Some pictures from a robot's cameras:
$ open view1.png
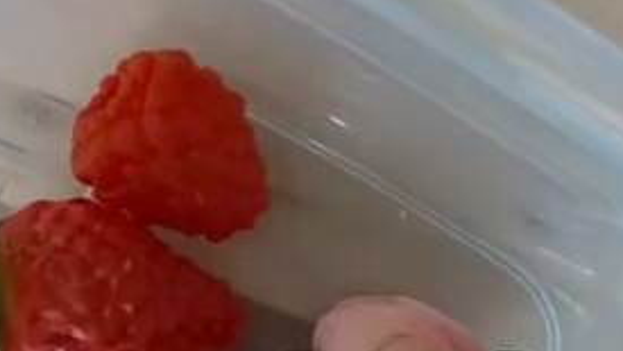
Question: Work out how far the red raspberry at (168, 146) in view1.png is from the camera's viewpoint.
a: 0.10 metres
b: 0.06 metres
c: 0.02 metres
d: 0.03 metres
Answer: a

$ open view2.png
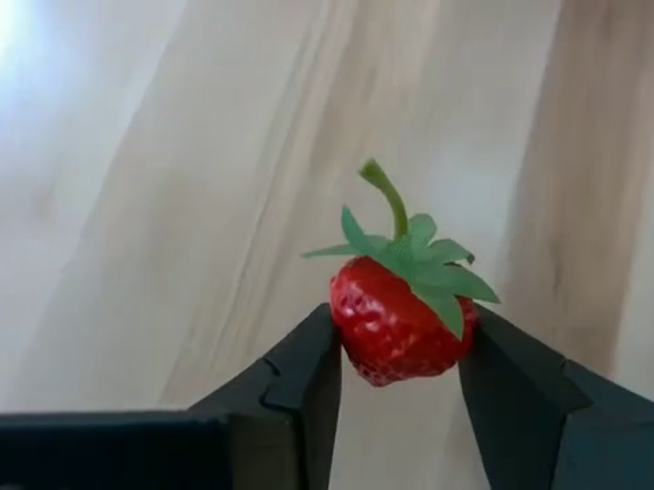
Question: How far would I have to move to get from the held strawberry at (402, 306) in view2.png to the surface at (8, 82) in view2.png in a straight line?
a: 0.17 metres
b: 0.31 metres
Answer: a

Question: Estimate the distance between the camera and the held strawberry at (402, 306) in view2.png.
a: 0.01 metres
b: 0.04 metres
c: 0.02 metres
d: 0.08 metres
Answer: d

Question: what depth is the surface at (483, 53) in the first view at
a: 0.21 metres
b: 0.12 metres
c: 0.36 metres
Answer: b

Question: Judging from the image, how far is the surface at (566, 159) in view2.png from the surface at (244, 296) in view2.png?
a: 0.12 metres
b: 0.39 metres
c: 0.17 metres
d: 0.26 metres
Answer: a

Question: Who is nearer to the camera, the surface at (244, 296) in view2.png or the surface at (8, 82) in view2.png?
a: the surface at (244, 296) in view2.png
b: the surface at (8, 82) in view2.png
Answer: a

